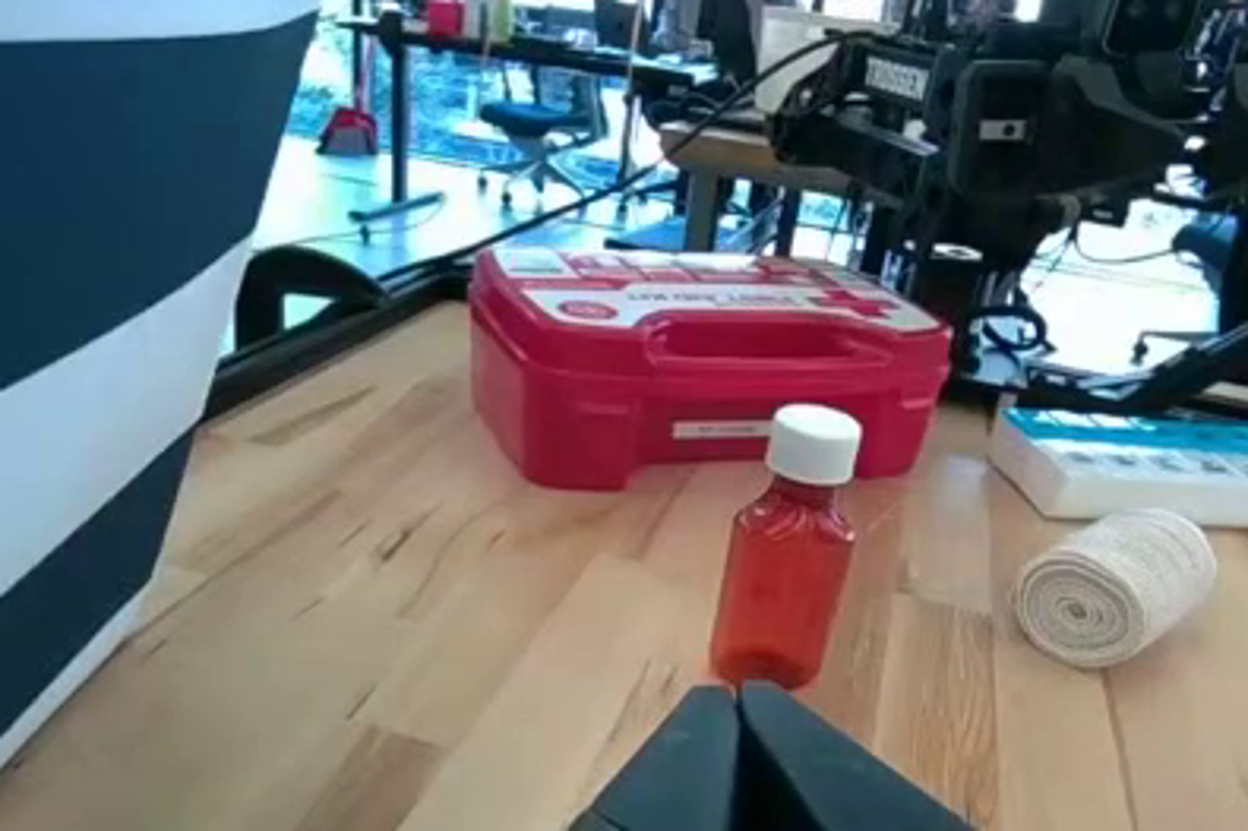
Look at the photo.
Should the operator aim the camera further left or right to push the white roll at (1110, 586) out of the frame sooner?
left

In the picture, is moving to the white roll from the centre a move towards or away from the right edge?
towards

